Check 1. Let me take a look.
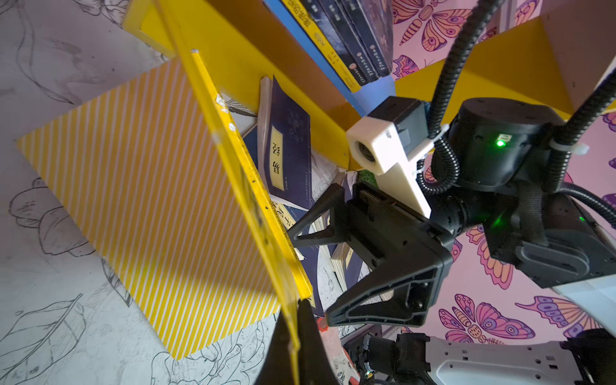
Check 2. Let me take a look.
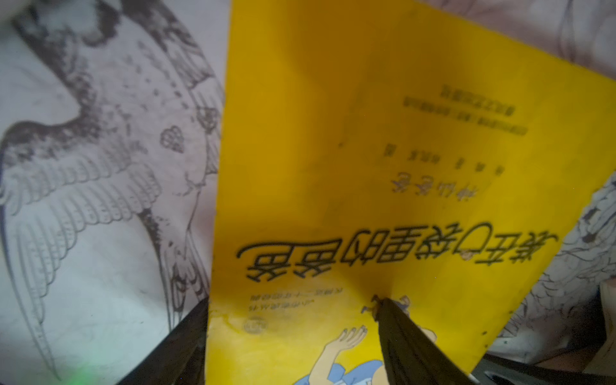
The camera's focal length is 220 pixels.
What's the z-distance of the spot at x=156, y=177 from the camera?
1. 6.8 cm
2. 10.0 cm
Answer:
1
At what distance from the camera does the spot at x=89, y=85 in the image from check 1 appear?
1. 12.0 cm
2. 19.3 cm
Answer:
2
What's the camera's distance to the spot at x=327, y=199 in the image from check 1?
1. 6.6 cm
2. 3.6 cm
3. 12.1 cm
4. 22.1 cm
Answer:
4
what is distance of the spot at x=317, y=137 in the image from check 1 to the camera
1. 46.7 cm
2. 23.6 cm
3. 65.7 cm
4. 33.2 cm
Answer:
1
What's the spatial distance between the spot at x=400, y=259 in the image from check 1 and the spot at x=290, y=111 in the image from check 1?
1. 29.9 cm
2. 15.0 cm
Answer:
1
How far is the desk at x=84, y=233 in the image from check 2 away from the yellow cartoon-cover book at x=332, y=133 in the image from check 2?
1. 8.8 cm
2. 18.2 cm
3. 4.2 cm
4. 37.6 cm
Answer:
1
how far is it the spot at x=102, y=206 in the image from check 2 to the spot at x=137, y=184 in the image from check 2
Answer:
1.4 cm.
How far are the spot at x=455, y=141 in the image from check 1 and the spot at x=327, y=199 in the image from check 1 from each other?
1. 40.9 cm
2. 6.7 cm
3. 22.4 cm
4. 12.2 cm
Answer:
4
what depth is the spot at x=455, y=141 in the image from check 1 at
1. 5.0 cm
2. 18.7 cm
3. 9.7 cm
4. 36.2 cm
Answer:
2
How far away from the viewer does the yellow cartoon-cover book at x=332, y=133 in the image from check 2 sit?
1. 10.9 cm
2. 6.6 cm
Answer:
2
